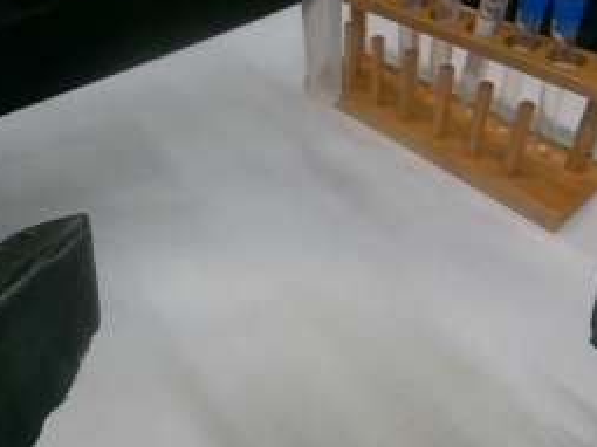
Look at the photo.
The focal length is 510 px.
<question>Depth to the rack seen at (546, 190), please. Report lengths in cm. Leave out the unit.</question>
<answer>33.2</answer>
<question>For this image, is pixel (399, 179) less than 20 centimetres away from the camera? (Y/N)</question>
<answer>N</answer>
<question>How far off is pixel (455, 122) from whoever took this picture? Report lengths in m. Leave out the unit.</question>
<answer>0.386</answer>
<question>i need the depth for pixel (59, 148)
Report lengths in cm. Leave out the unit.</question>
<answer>41.4</answer>
